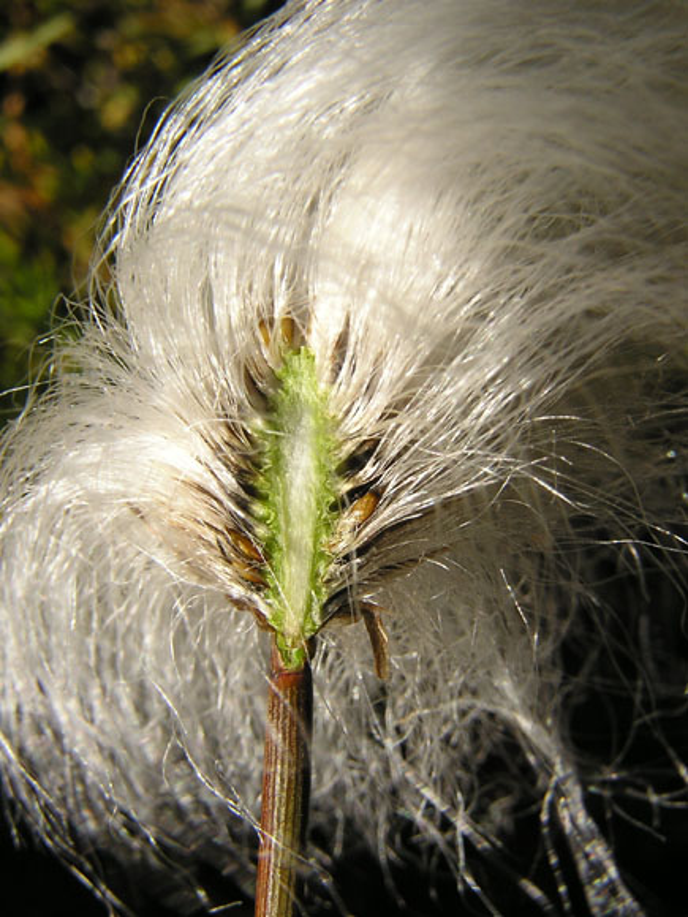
> Tell me the distance from the camera to the green spikelet located at (296, 503).
about 4.6 centimeters
> What's the range from the camera to the spot at pixel (568, 106)?
about 4.6 centimeters
> Along the viewing direction, how far away is the spot at pixel (219, 441)?
about 4.8 centimeters
> Compute the depth of the spot at pixel (189, 437) in camera coordinates.
about 4.8 centimeters
